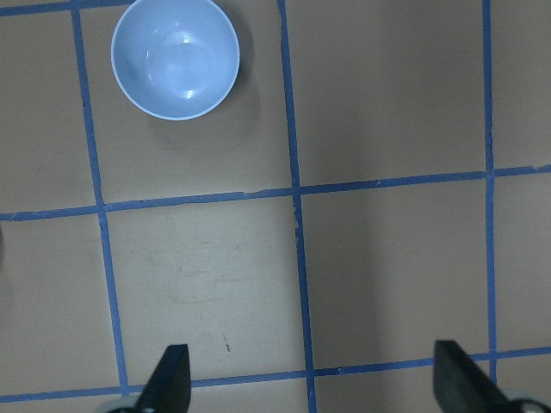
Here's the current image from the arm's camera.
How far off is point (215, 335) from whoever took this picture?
Approximately 513 mm
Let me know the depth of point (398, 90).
Approximately 482 mm
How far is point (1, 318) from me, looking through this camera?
Approximately 505 mm
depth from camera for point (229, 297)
Approximately 507 mm
